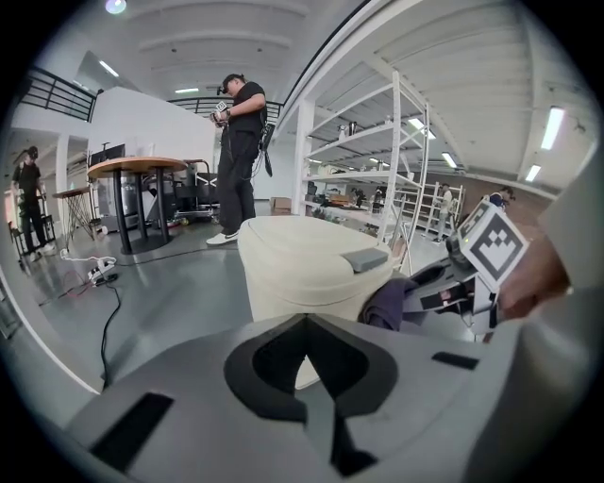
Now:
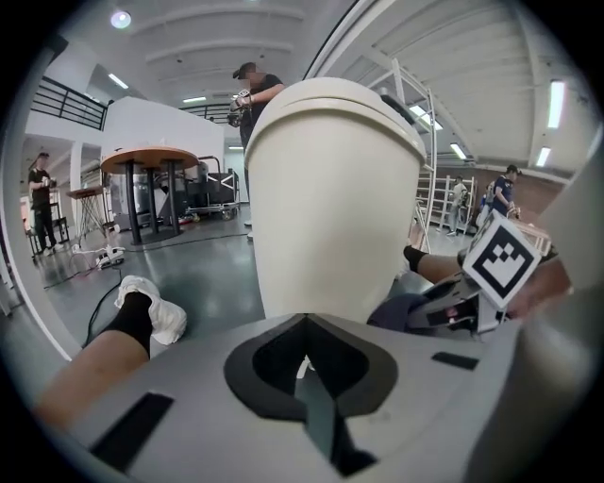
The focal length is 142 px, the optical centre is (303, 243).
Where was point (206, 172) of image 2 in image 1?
[195, 171]
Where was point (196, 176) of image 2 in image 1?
[185, 176]
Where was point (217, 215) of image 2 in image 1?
[206, 219]
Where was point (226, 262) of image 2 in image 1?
[218, 281]
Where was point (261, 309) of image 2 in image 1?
hidden
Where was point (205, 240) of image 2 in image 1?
[195, 251]
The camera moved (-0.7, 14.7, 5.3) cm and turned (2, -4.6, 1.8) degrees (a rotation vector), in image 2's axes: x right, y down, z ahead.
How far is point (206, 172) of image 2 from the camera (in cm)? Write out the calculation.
Same point in image 1: (195, 171)
Lens distortion: too large to triangulate
Depth ~ 219.4 cm
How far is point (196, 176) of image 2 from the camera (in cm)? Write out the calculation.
Same point in image 1: (185, 176)
Lens distortion: too large to triangulate
Depth ~ 209.8 cm
